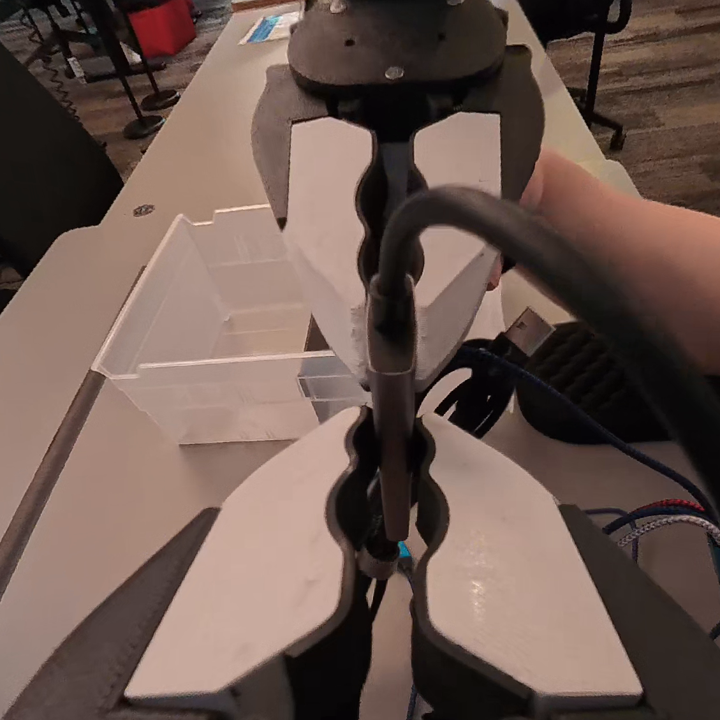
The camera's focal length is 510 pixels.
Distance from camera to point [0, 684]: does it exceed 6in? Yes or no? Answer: Yes
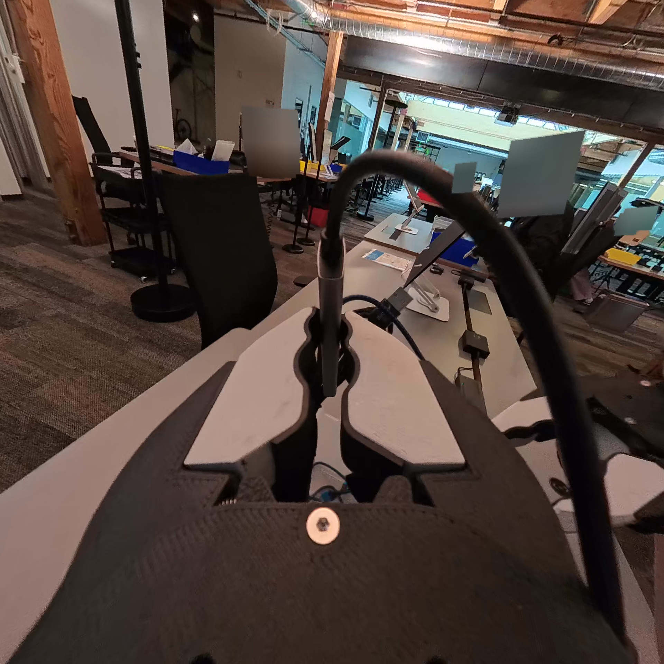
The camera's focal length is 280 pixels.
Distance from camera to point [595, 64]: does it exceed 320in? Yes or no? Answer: No
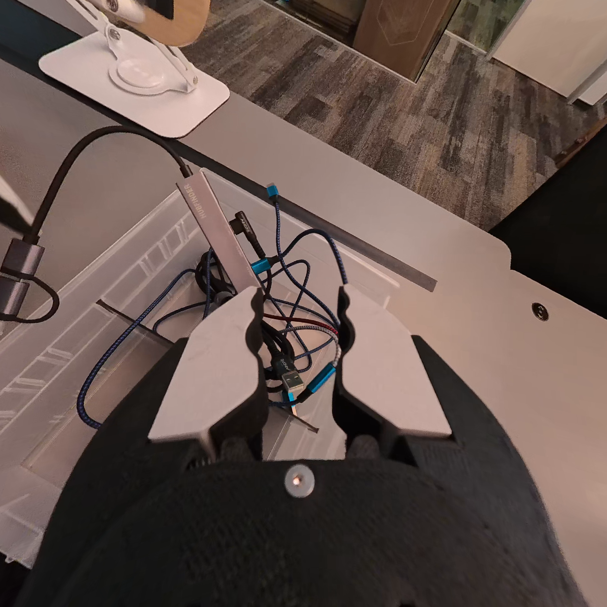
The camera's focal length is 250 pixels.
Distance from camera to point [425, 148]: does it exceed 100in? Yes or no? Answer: No
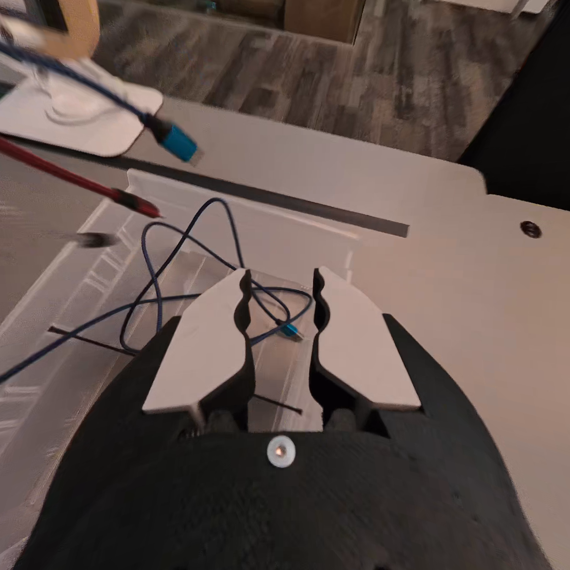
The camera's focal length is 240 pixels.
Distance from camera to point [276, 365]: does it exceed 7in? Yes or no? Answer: Yes
